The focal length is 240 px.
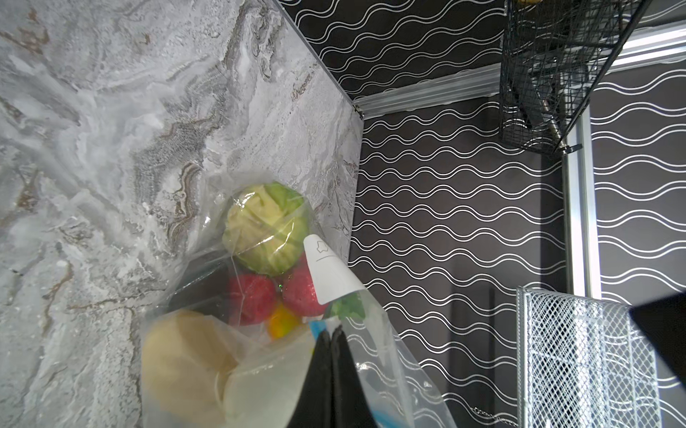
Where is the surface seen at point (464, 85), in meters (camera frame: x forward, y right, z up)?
(0.511, 0.286, 0.246)

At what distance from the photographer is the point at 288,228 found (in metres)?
0.24

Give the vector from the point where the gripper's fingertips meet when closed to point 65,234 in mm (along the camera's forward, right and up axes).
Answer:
(77, -189, 32)

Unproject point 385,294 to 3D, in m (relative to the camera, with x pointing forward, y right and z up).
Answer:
(0.533, 0.122, -0.182)

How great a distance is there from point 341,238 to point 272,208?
0.29 metres

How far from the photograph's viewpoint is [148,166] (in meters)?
0.21

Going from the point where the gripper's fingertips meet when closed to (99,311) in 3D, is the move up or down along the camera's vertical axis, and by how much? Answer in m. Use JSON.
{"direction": "down", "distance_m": 0.027}

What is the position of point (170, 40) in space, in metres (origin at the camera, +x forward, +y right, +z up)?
(0.227, -0.151, 0.149)

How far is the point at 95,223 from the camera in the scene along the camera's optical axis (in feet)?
0.61

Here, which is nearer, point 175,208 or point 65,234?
point 65,234

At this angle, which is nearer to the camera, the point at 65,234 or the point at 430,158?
the point at 65,234

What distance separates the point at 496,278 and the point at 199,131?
52.4 cm

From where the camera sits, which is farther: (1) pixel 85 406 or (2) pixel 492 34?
(2) pixel 492 34

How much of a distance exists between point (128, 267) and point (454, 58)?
597 millimetres

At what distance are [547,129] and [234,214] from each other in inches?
18.68

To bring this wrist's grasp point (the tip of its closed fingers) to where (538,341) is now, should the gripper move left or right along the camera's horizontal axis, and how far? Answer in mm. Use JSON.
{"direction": "right", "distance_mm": 251}

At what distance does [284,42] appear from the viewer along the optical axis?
357mm

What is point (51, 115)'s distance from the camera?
0.17 meters

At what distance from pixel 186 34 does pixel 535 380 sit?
0.53 meters

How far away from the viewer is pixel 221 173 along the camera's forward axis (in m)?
0.28

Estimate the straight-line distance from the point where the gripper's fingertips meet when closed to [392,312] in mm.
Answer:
473

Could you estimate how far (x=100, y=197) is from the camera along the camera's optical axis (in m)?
0.19

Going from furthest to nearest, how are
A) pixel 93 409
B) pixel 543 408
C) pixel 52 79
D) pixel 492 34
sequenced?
1. pixel 492 34
2. pixel 543 408
3. pixel 93 409
4. pixel 52 79

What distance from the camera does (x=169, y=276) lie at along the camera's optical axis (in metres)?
0.23

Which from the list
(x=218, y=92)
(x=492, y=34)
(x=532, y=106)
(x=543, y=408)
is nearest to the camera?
(x=218, y=92)

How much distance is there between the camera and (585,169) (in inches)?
14.76

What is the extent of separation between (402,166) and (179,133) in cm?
46.8
